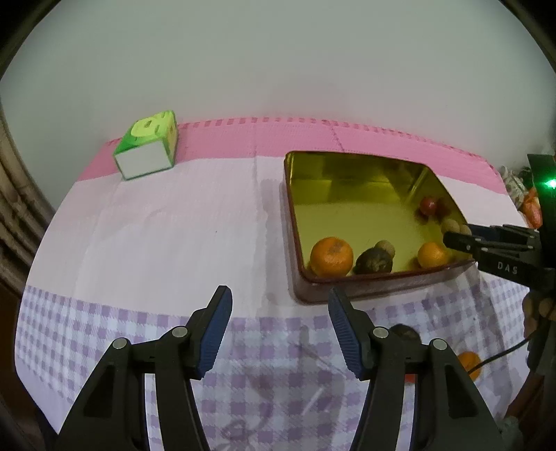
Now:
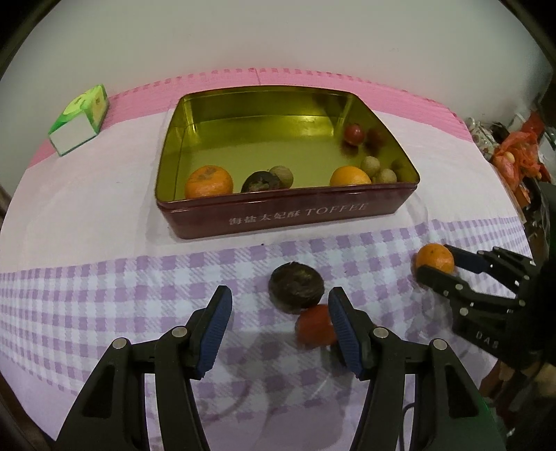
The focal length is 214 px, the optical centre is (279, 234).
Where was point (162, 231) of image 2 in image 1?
[283, 293]
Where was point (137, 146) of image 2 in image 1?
[230, 193]
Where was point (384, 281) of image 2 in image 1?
[450, 333]
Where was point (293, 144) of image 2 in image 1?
[382, 214]
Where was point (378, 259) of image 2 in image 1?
[446, 316]
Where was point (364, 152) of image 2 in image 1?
[433, 220]
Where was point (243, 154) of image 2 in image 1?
[345, 221]
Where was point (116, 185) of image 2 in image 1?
[216, 235]
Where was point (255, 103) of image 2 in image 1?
[349, 168]
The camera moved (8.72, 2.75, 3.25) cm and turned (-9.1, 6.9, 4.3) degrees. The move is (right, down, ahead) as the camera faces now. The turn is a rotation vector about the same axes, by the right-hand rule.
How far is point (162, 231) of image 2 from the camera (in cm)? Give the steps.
Same point in image 1: (283, 293)
Lens distortion: too large to triangulate
Depth ≈ 17.2 cm
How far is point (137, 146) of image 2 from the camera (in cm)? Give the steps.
Same point in image 1: (230, 193)
Lens distortion: too large to triangulate
Depth ≈ 22.0 cm
